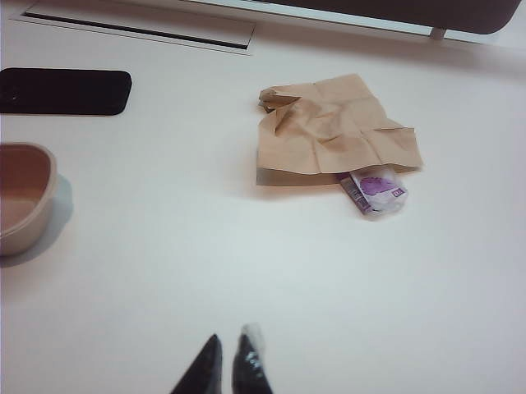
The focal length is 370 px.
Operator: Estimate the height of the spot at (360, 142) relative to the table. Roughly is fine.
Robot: around 3cm
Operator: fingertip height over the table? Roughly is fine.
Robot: around 20cm
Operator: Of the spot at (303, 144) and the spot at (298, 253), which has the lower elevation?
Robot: the spot at (298, 253)
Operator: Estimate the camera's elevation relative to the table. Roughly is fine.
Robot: around 30cm
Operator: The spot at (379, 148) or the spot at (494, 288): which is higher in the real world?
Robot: the spot at (379, 148)
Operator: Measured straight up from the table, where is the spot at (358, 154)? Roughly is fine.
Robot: around 3cm
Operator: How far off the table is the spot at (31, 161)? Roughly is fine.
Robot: around 4cm
